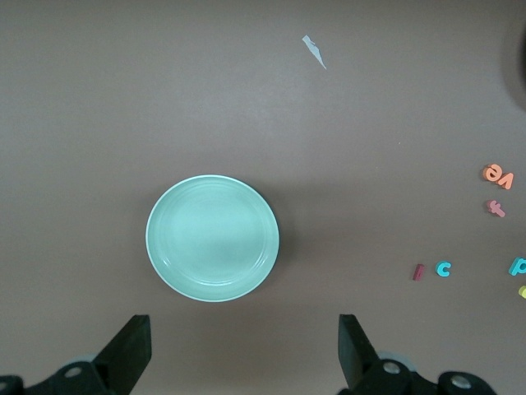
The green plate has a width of 20 cm.
